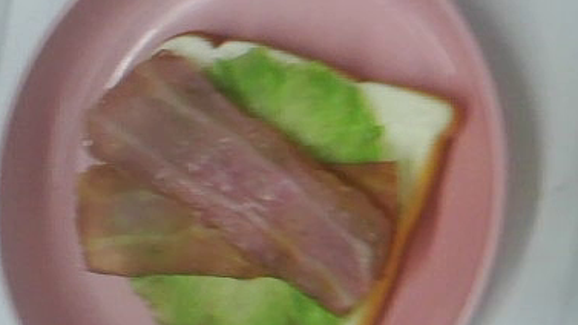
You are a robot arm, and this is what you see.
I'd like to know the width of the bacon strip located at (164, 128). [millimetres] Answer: Approx. 43 mm
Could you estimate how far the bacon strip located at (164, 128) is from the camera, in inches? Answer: Approx. 11.4 in
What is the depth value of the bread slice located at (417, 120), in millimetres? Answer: Approx. 273 mm
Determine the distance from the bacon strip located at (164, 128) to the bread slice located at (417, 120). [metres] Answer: Approx. 0.096 m
